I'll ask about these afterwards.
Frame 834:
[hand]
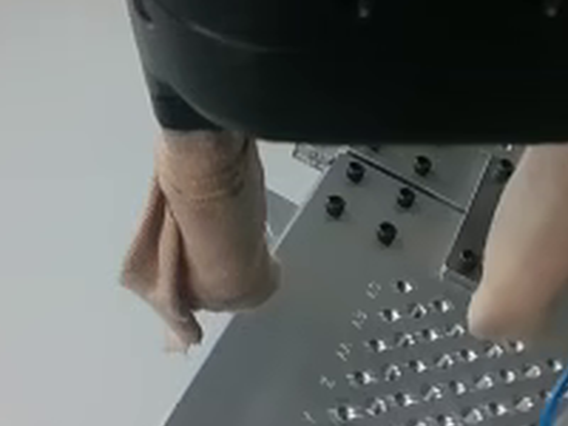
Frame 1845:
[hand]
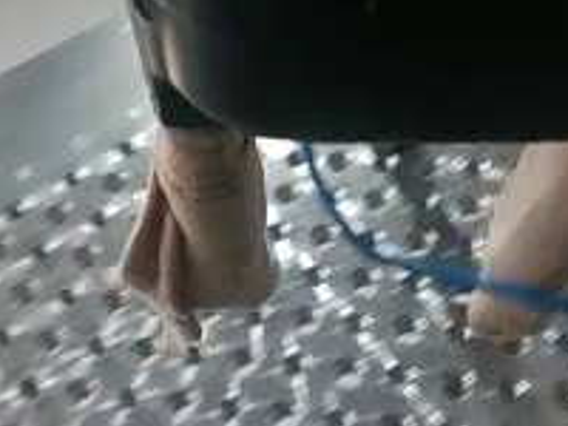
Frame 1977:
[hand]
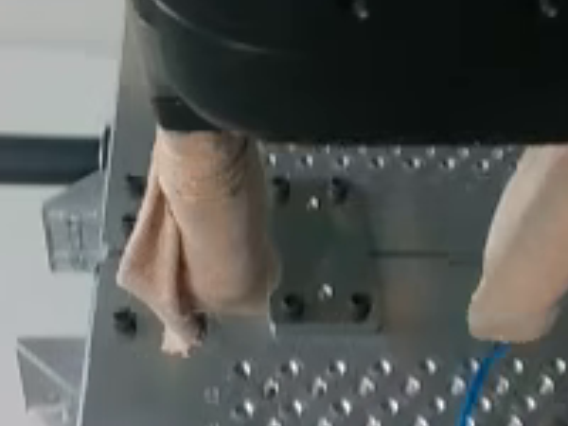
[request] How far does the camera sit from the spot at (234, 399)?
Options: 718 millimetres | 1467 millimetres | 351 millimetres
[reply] 351 millimetres
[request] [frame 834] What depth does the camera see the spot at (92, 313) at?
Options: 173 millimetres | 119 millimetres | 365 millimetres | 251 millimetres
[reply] 365 millimetres
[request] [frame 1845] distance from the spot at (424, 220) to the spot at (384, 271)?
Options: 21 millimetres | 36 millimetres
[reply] 21 millimetres
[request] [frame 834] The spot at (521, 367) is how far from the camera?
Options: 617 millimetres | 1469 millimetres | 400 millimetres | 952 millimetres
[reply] 400 millimetres
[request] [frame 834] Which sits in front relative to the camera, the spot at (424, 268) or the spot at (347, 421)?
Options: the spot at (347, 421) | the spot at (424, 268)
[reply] the spot at (347, 421)
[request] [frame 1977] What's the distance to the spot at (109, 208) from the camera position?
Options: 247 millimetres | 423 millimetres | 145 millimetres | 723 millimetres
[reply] 423 millimetres
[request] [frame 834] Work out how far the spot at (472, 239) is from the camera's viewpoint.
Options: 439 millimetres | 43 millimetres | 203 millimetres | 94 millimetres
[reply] 439 millimetres
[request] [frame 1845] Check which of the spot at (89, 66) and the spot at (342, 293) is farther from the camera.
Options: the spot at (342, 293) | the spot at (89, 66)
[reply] the spot at (89, 66)
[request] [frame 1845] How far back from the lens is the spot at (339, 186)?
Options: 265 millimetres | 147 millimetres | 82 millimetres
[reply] 265 millimetres
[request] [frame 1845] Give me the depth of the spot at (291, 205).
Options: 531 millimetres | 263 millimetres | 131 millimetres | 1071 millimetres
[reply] 263 millimetres
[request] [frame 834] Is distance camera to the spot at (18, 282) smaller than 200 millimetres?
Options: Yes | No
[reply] No
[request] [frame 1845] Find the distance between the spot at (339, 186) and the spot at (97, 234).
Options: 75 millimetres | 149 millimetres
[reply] 75 millimetres
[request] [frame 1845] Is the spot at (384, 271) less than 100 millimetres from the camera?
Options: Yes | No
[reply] No
